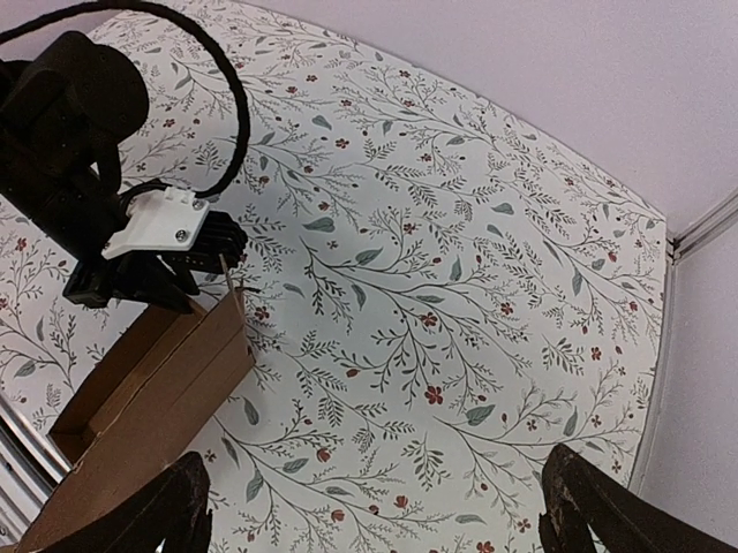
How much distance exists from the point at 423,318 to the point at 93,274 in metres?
0.296

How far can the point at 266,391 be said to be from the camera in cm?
33.4

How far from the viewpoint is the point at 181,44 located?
53.3 cm

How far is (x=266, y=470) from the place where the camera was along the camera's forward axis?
30.3 centimetres

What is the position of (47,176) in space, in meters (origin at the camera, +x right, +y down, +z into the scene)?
(-0.185, -0.056, 0.168)

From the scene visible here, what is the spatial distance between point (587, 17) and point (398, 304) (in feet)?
1.454

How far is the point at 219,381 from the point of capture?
0.288 m

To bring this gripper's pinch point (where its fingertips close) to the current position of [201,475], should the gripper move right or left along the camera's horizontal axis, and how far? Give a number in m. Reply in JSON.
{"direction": "left", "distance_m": 0.044}

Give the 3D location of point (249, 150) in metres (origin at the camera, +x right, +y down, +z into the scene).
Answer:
(-0.147, -0.151, 0.448)

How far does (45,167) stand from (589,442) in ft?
1.695

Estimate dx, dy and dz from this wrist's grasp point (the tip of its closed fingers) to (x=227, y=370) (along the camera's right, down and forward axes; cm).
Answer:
(-11.4, 2.4, 19.7)

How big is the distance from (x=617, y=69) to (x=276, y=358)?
0.556 meters

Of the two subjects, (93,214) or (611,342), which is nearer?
(93,214)

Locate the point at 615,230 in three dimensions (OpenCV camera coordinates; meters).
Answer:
(0.352, -0.062, 0.489)

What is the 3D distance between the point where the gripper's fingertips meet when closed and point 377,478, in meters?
0.255

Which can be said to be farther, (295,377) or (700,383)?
(700,383)

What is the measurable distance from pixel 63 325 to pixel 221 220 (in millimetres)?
260

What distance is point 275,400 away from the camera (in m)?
0.331

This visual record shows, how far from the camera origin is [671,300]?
47.7cm

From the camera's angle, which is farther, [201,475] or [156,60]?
[156,60]

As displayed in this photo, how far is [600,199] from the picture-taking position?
511 mm

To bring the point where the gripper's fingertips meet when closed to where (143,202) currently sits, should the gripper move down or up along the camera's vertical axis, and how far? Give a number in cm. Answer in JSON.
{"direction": "up", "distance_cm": 10.1}

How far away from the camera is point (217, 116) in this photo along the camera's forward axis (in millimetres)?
465

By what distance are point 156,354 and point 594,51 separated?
0.632m

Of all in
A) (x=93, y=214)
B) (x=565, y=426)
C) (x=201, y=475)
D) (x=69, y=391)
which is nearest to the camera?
(x=201, y=475)

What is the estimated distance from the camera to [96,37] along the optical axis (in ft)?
1.732

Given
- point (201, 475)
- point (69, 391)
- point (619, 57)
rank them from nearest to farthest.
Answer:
point (201, 475)
point (69, 391)
point (619, 57)
